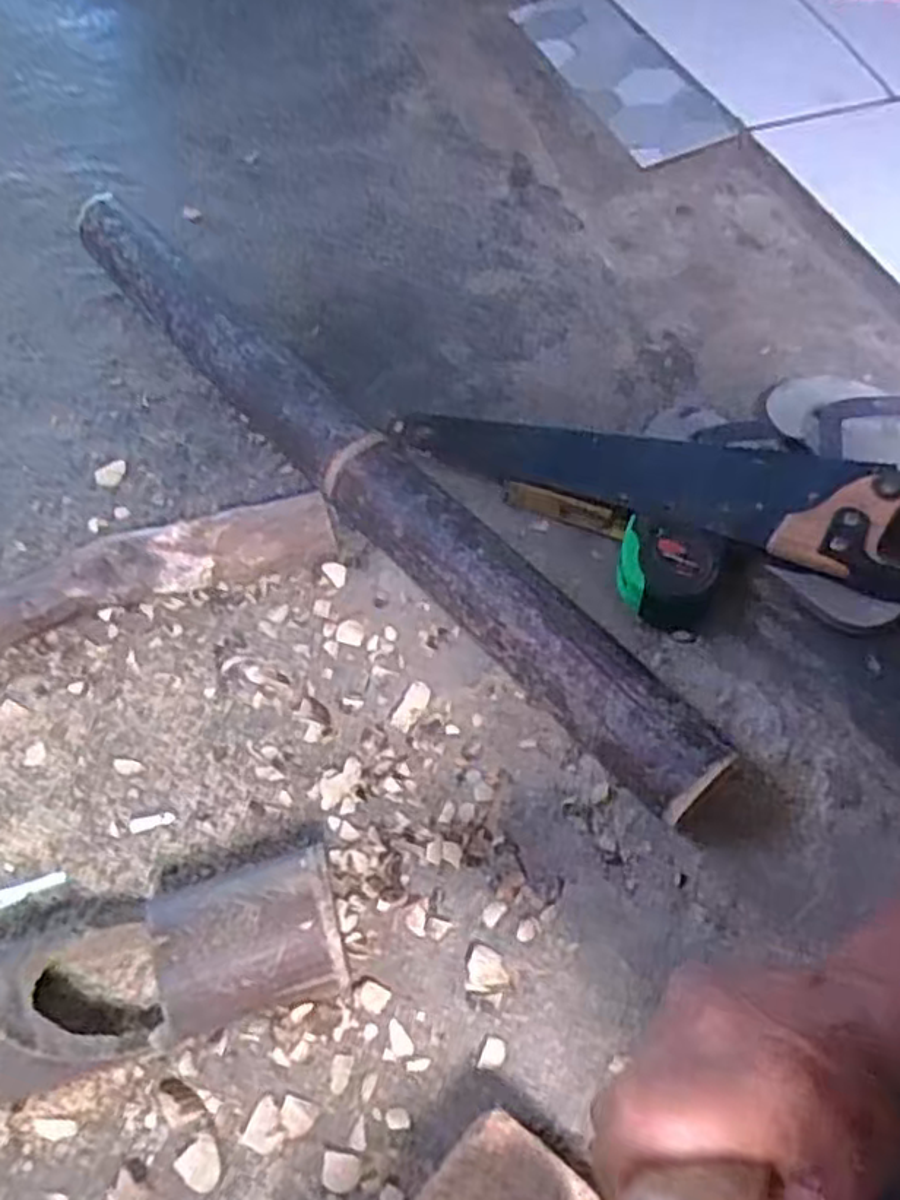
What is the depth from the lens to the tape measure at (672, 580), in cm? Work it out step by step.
Edge pixels: (681, 525), (651, 627)
Real size parallel to the image plane ~ 8.1 cm
Size in the image = sqrt((681 - 651)**2 + (627 - 525)**2) = 106 px
Focal length ~ 880 px
Depth = focal length * real size / size in the image = 880 * 8.1 / 106 = 67.2 cm
